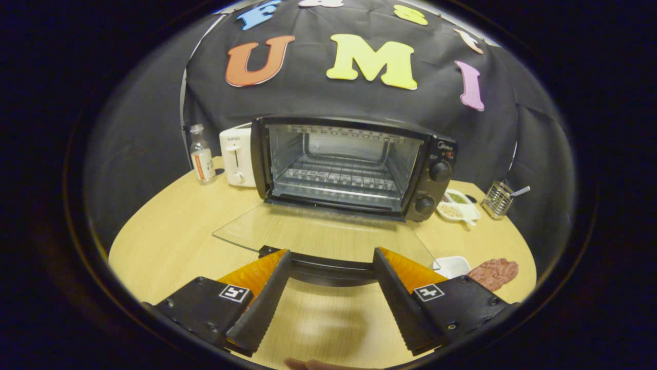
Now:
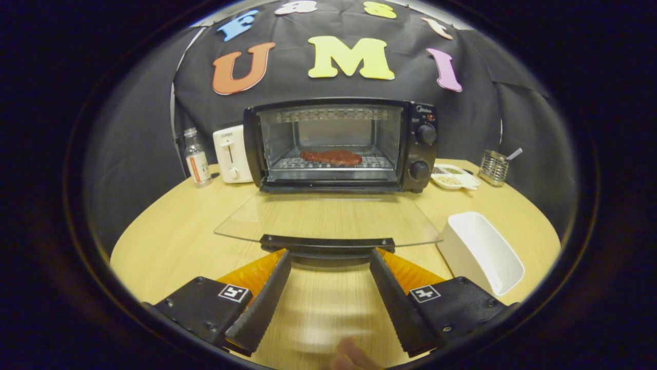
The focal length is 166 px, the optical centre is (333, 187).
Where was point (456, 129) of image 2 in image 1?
[469, 148]
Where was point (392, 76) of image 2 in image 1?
[415, 86]
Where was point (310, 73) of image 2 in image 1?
[328, 73]
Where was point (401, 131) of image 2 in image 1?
[415, 164]
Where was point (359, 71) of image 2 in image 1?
[381, 76]
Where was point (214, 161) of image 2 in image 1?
[220, 156]
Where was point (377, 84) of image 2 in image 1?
[397, 92]
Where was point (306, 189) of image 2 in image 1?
[309, 208]
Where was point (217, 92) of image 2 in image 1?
[230, 83]
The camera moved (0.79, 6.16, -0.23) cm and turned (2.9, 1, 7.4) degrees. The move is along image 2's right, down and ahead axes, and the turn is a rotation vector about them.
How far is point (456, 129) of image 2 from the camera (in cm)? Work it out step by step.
Match in image 1: (469, 148)
Lens distortion: too large to triangulate
Estimated depth ≈ 57.8 cm
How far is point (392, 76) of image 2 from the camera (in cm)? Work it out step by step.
Match in image 1: (415, 86)
Lens distortion: too large to triangulate
Estimated depth ≈ 49.5 cm
